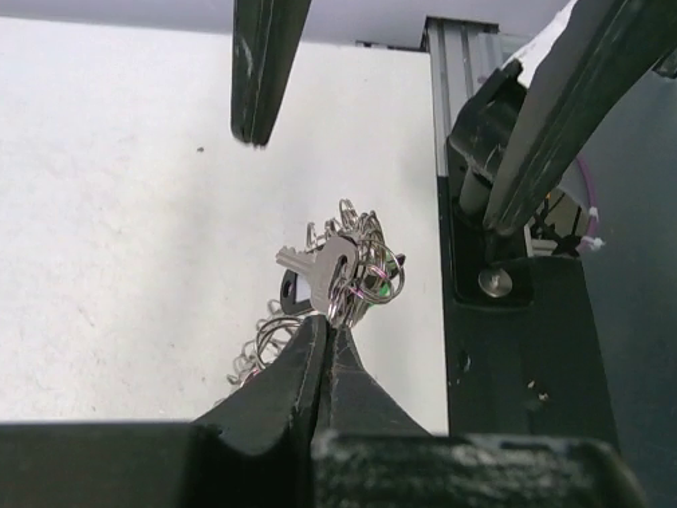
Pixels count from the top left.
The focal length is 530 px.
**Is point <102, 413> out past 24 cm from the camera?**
yes

